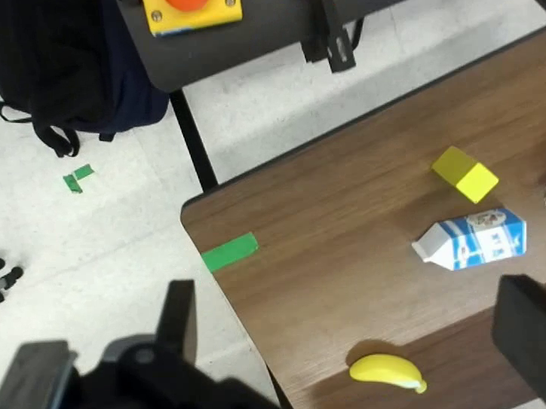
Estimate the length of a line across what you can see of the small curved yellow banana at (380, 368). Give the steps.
Actual size: about 8.5 cm
Edges: (353, 363), (422, 377)
Size in the image = sqrt((422 - 353)^2 + (377 - 363)^2) = 70 px
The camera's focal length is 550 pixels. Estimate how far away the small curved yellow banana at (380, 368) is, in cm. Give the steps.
Distance = focal length * actual size / size in the image = 550 * 8.5 / 70 = 66.8 cm
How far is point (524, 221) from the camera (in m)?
0.595
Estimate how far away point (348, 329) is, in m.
0.649
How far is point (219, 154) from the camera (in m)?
1.244
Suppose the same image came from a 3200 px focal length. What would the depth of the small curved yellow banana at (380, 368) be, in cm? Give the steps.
Distance = focal length * actual size / size in the image = 3200 * 8.5 / 70 = 388.6 cm
